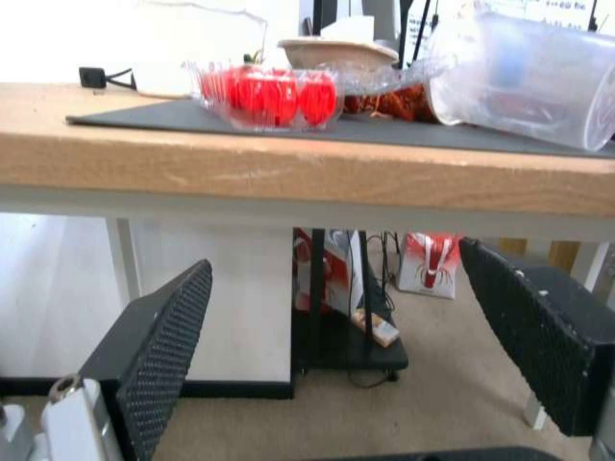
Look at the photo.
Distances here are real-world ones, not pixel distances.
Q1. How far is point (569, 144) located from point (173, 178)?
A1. Roughly 26.4 cm

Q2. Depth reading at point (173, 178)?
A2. Roughly 16.4 cm

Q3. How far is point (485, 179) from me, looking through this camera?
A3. Roughly 16.8 cm

